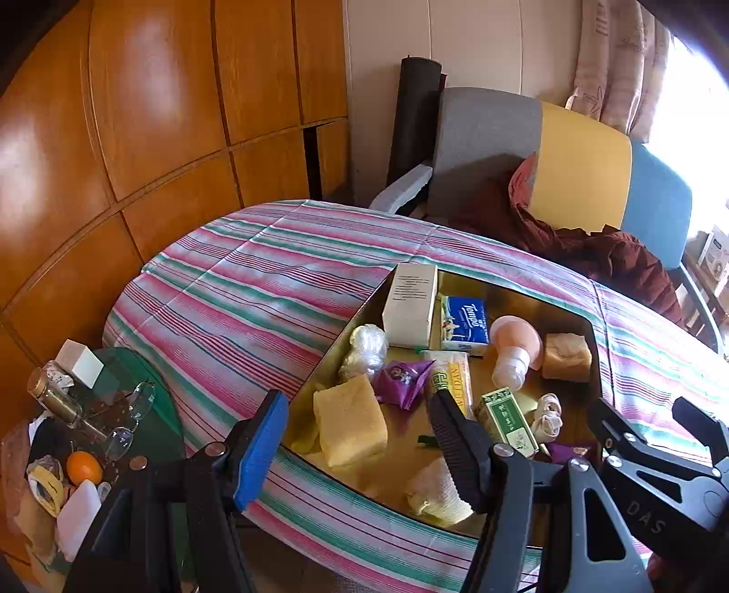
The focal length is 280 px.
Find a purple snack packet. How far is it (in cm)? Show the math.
Pixel: (398, 383)
Edge pixels: (380, 371), (422, 387)
Size in pixels = sqrt((422 - 380)^2 + (387 - 371)^2) = 45 px
Real size ≈ 4.3 cm
Depth = focal length * real size / size in pixels = 280 * 4.3 / 45 = 26.8 cm
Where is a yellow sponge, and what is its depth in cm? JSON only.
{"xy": [350, 421], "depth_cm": 22.2}
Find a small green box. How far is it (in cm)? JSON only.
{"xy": [500, 414], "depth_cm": 21.3}
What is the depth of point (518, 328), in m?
0.27
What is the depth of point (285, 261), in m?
0.47
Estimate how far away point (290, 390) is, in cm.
28.7
